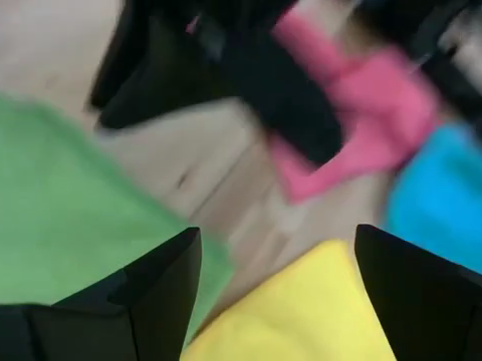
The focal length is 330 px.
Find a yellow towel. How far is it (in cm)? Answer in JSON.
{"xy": [305, 319], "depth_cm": 26.4}
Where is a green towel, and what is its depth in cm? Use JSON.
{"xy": [39, 221], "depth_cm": 19.6}
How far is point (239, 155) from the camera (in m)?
0.280
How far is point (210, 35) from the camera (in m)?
0.132
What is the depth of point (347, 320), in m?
0.283
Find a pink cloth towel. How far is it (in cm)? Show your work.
Location: (379, 91)
Opposite edges: (320, 32), (370, 172)
Apparent size = sqrt((370 - 320)^2 + (172 - 32)^2) = 149 px
Actual size: about 14.9 cm
Distance from the camera = focal length * actual size / apparent size = 330 * 14.9 / 149 = 33.0 cm
